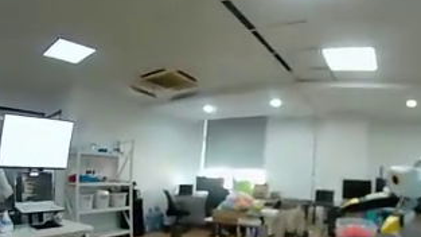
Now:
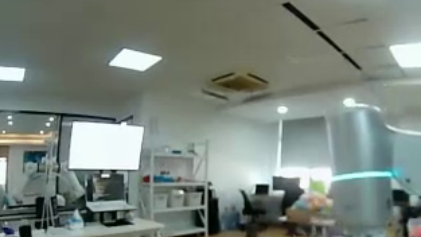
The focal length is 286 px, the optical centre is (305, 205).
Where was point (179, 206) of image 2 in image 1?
[105, 207]
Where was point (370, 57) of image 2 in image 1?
[302, 59]
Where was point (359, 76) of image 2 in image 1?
[289, 77]
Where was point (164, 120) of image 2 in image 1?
[91, 116]
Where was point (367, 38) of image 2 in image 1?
[302, 40]
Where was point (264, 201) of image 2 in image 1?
[188, 202]
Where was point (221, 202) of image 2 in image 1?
[145, 203]
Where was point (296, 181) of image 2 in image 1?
[220, 181]
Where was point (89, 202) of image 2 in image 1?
[18, 203]
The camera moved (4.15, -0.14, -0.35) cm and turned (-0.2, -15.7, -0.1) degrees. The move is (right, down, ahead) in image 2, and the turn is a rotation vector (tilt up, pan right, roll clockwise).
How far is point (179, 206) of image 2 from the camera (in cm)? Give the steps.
Match in image 1: (105, 207)
Lens distortion: too large to triangulate
Estimated depth ≈ 443.9 cm
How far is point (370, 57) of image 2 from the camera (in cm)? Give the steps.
Match in image 1: (302, 59)
Lens distortion: too large to triangulate
Estimated depth ≈ 313.1 cm
